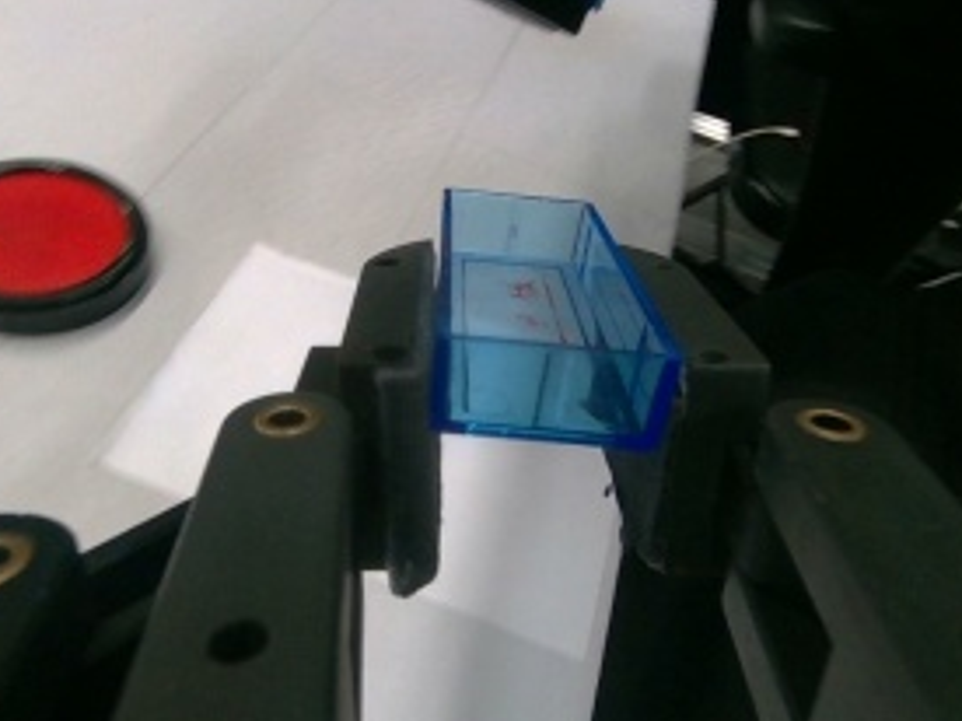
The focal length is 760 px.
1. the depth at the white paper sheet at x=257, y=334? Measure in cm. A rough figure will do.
about 25 cm
